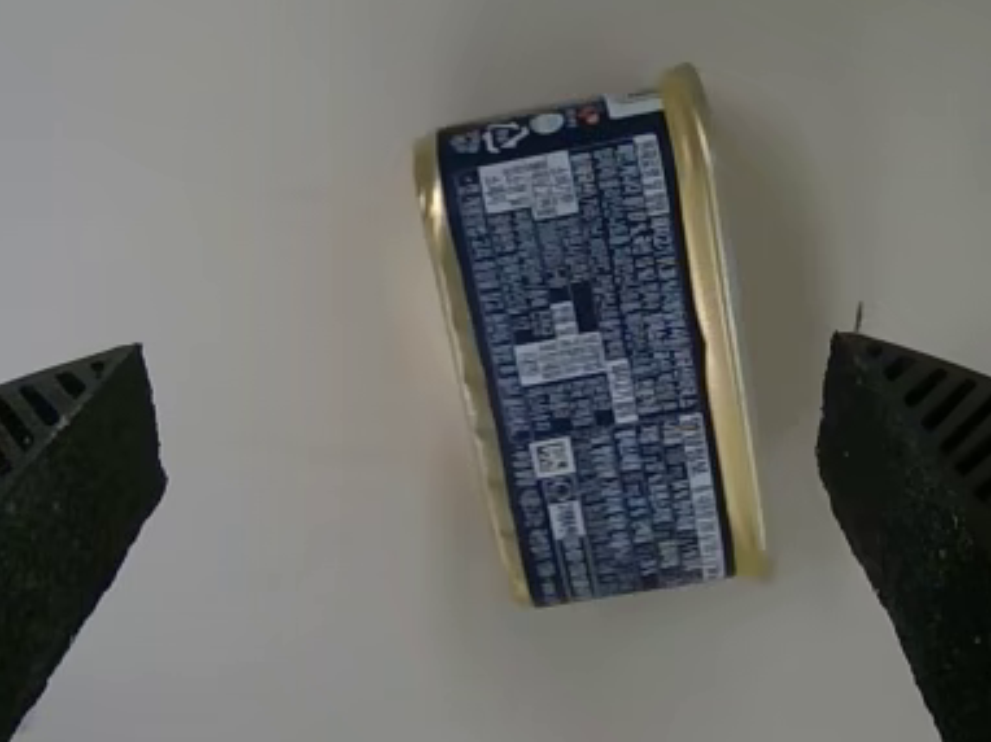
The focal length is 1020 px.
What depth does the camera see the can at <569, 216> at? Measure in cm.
Along the camera's viewing axis, the can at <569, 216> is 16.8 centimeters out.
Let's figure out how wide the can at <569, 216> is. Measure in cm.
The can at <569, 216> measures 4.8 centimeters across.
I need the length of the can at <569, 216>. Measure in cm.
Judging from the image, the can at <569, 216> is about 8.8 centimeters long.
